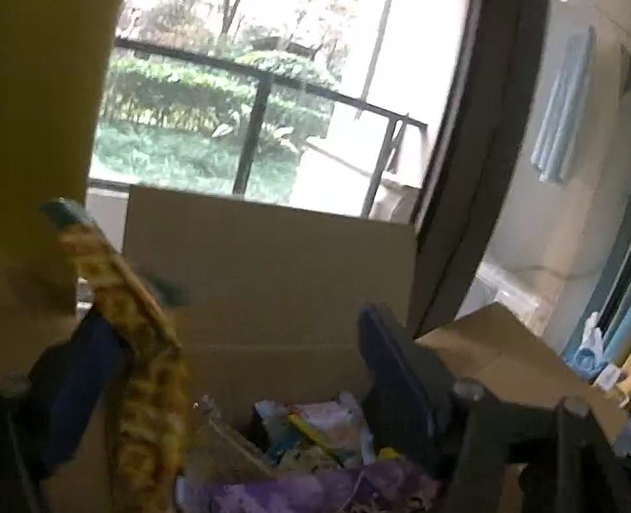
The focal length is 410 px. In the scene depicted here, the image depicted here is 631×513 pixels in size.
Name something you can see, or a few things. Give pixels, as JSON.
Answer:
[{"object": "yellow snack bag", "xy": [141, 372]}]

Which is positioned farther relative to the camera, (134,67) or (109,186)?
(109,186)

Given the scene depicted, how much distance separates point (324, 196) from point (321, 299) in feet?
6.142

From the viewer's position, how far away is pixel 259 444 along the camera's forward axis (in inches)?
13.00

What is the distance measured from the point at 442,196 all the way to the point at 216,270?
9.30 inches

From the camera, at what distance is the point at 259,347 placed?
313 mm

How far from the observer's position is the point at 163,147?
1.603 meters

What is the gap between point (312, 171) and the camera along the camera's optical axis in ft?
6.824

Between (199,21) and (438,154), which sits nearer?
(438,154)

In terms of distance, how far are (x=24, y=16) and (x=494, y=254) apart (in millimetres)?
2305

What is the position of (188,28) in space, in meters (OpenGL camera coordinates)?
(-0.502, 0.945, -1.415)

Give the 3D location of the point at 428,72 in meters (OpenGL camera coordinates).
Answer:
(0.672, 0.992, -2.030)

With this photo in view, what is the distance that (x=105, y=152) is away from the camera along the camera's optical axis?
1469mm

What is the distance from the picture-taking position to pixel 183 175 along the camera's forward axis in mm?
1719

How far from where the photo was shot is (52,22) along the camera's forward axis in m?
0.115

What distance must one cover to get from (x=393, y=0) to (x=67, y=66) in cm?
232.6

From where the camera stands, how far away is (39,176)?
0.156m

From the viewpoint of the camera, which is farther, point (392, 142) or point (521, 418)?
point (392, 142)
